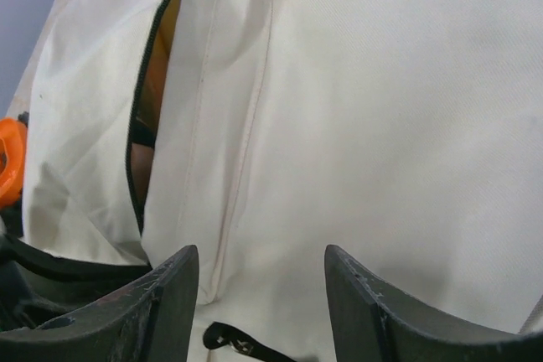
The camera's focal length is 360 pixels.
(1) If a laser dot intended for the thin black strap located at column 220, row 335 fell on the zipper located at column 131, row 127, would the dot be off to the right or left of where it should be?
Solution: left
(2) Looking through the wrist camera, on which side of the gripper would you not find the zipper located at column 131, row 127: right or left?
Solution: right
(3) If the photo is rotated 90 degrees clockwise, which ends up farther left: the thin black strap located at column 220, row 335 or the zipper located at column 131, row 127?
Solution: the thin black strap
